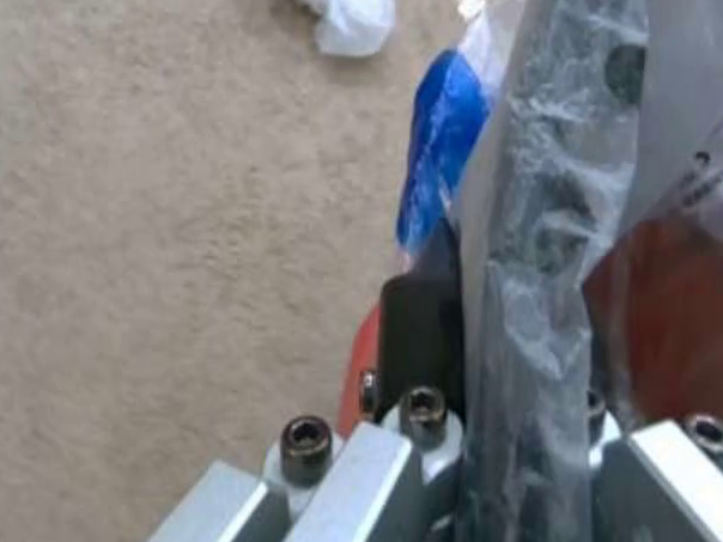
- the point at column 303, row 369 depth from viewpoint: 44.0 centimeters.
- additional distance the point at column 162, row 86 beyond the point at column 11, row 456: 12.5 centimeters.
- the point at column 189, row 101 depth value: 49.3 centimeters.
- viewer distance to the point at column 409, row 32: 60.7 centimeters.
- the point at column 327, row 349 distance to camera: 45.1 centimeters.
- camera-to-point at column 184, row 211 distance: 45.6 centimeters.
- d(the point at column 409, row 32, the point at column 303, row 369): 30.8 centimeters.
